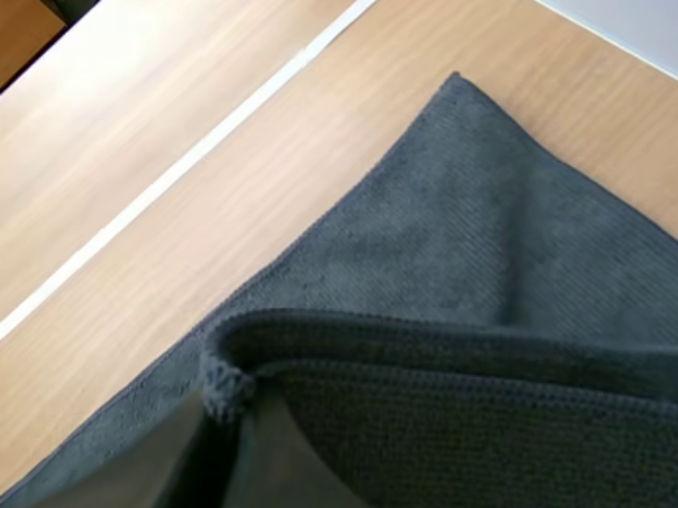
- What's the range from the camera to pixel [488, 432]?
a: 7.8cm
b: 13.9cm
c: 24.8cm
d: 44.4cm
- b
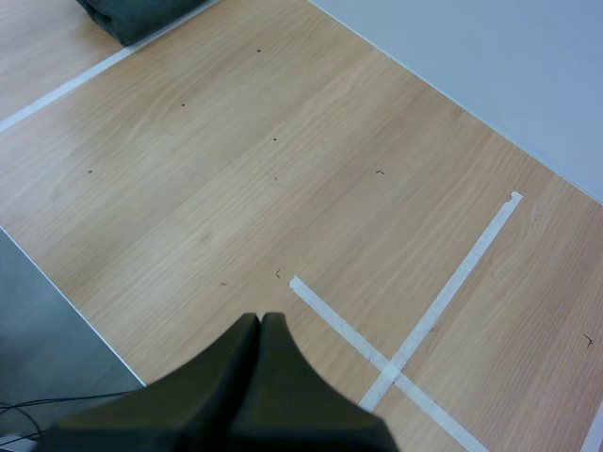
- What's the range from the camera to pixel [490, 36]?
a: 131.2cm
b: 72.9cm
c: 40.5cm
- c
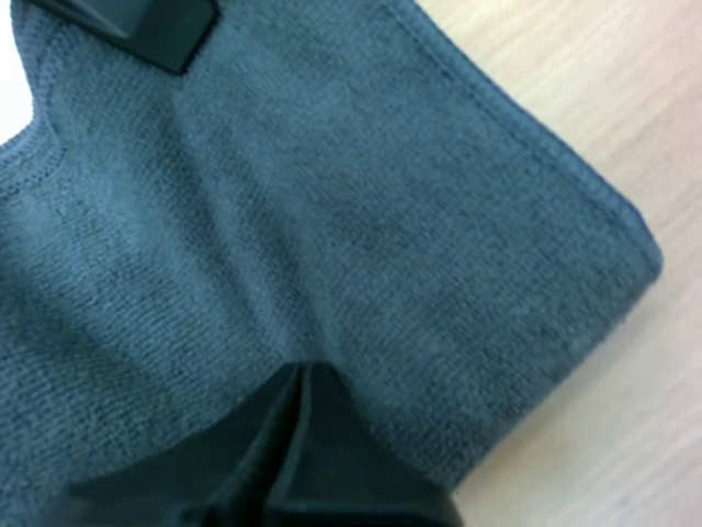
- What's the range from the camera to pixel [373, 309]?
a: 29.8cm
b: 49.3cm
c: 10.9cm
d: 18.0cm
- c
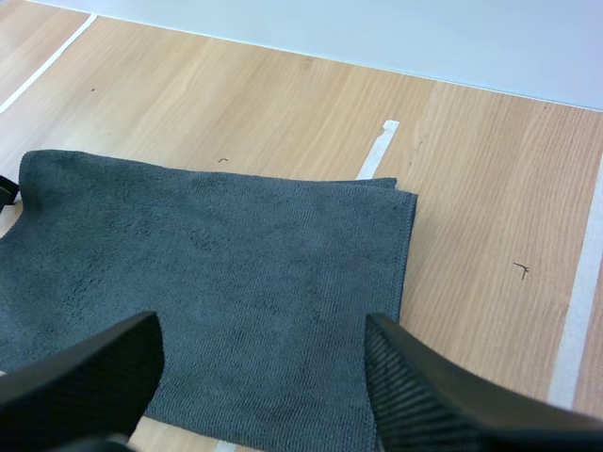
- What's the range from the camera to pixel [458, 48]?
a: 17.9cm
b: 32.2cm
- b
